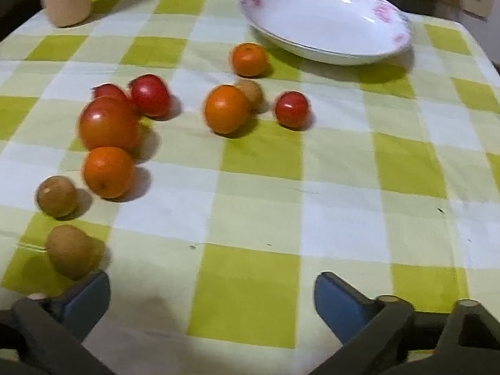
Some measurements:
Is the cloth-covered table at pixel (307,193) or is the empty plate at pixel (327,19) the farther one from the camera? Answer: the empty plate
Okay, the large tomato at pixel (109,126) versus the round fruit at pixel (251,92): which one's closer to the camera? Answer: the large tomato
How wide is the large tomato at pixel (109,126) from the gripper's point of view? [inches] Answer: 1.6 in
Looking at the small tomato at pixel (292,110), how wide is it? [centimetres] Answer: 2.7 cm
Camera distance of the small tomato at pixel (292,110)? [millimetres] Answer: 266 mm
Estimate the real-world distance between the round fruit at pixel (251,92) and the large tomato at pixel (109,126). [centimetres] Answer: 11.1 cm
